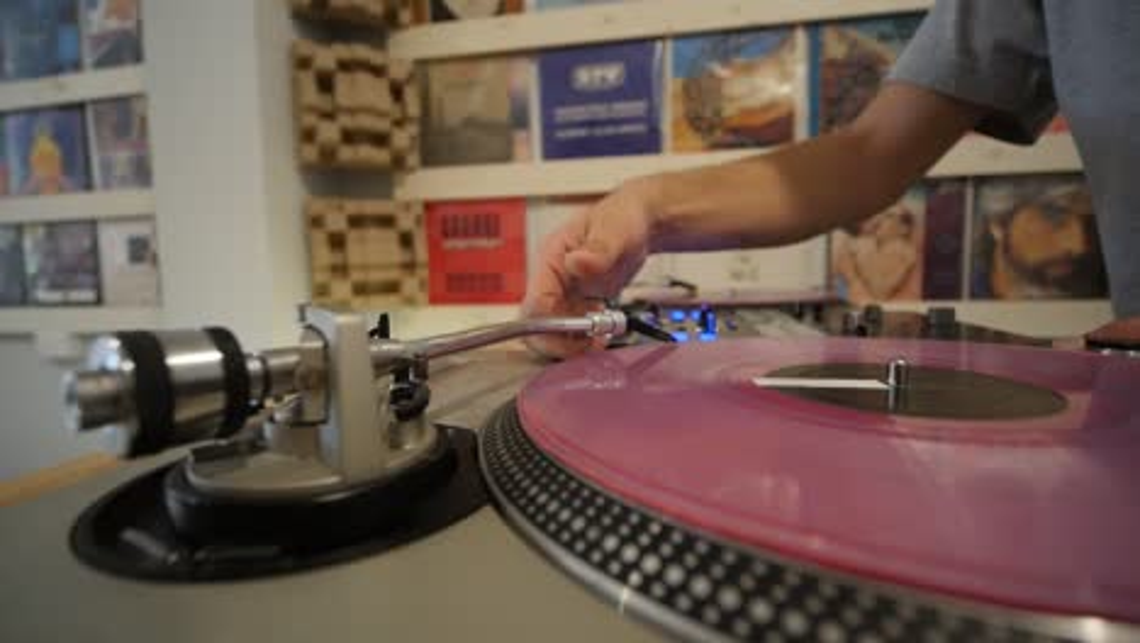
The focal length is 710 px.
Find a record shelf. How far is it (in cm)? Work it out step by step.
Pixel: (654, 164)
Edge pixels: (395, 183), (1077, 154)
Size in the image = sqrt((1077 - 395)**2 + (183 - 154)**2) = 683 px
Physical size ~ 183.8 cm
Depth = focal length * physical size / size in the image = 710 * 183.8 / 683 = 191.1 cm
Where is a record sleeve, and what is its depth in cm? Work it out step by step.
Pixel: (1036, 239)
Edge pixels: (975, 205), (1107, 281)
Size in the image = sqrt((1107 - 975)**2 + (281 - 205)**2) = 152 px
Physical size ~ 36.5 cm
Depth = focal length * physical size / size in the image = 710 * 36.5 / 152 = 170.5 cm
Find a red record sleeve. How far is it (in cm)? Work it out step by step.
Pixel: (476, 252)
Edge pixels: (468, 303), (485, 200)
Size in the image = sqrt((485 - 468)**2 + (303 - 200)**2) = 104 px
Physical size ~ 29.3 cm
Depth = focal length * physical size / size in the image = 710 * 29.3 / 104 = 200.0 cm
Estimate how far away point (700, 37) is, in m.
1.81
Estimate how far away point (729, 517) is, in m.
0.54
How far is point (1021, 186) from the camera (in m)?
1.71
